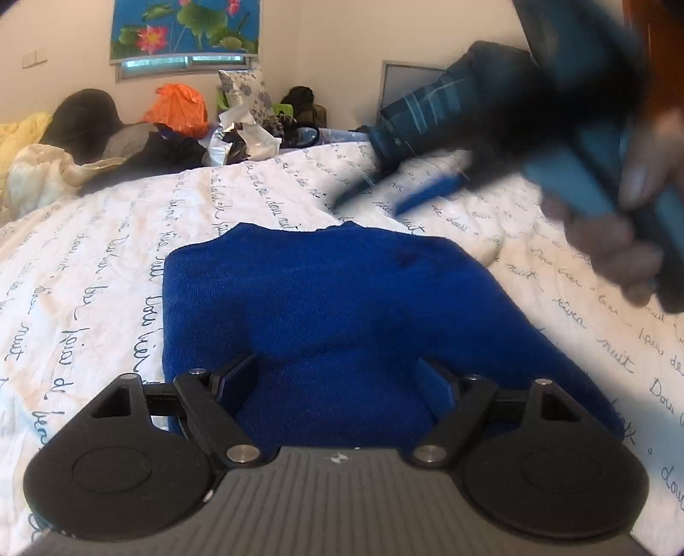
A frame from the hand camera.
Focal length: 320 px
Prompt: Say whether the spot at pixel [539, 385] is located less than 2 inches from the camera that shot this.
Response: nope

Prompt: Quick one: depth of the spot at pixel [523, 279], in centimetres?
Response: Estimated at 27.5 centimetres.

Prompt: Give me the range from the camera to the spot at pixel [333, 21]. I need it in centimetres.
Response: The depth is 207.0 centimetres.

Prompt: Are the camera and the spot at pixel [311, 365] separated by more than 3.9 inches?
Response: yep

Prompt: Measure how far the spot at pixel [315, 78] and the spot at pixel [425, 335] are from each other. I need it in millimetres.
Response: Looks like 3024 millimetres.

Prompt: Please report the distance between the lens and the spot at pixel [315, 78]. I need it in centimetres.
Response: About 247.8 centimetres from the camera.

